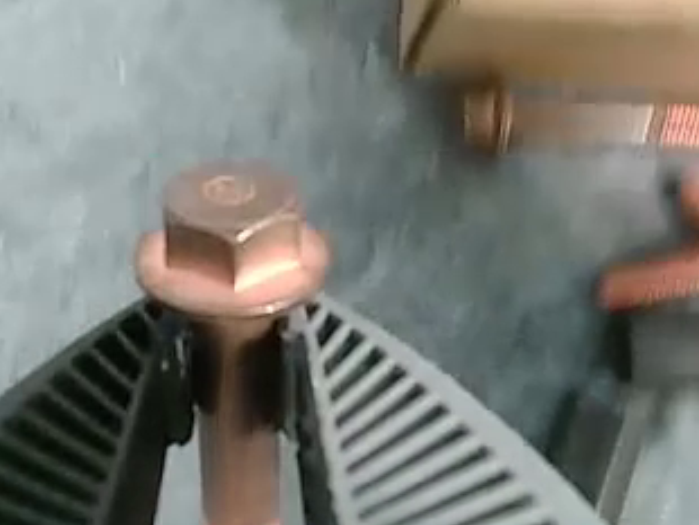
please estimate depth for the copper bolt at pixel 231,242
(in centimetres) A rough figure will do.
11 cm
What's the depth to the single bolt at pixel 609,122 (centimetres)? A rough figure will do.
24 cm
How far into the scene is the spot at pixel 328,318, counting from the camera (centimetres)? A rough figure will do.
12 cm
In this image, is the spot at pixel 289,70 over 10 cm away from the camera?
yep
